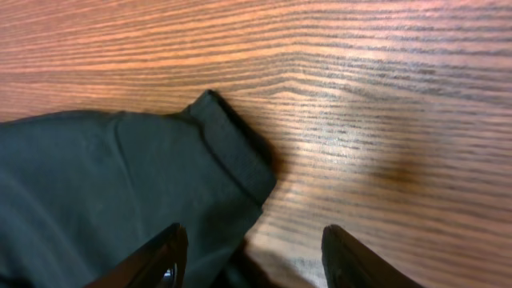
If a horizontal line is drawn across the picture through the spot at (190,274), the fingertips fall above it.
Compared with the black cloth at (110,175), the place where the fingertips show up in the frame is lower.
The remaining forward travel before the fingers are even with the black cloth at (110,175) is 94mm.
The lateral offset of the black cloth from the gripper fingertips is 108mm to the left.
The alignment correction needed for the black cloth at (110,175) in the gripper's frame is 108mm to the left and 32mm down.
